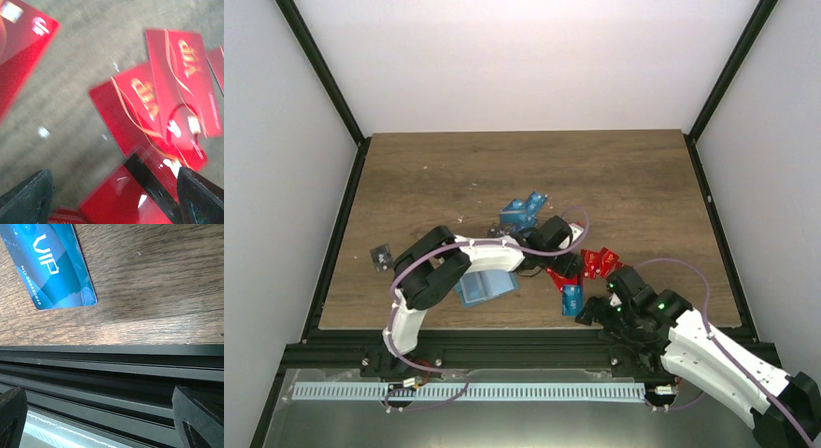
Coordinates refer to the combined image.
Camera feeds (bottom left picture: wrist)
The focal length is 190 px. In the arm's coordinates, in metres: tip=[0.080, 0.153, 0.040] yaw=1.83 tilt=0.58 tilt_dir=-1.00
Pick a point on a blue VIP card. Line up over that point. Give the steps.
Blue VIP card: at (52, 259)
Spot straight below the gripper: (132, 352)
Error right in the picture: about -0.049 m
Error up in the picture: about 0.053 m
Picture right, in the arm's axes = (cos(yaw), sin(yaw)) = (cos(1.83), sin(1.83)) = (-0.256, 0.967)
Picture up, in the arm's axes = (-sin(yaw), cos(yaw)) = (-0.967, -0.256)
Move = error right * picture right + error up * picture up = -0.049 * (-0.256, 0.967) + 0.053 * (-0.967, -0.256) = (-0.039, -0.061) m
New position = tip + move = (0.080, 0.153) + (-0.039, -0.061) = (0.041, 0.092) m
Length of the move = sqrt((-0.039)^2 + (-0.061)^2) = 0.072 m
Lined up to begin with (within 0.02 m)? 0.072 >= 0.02, so no
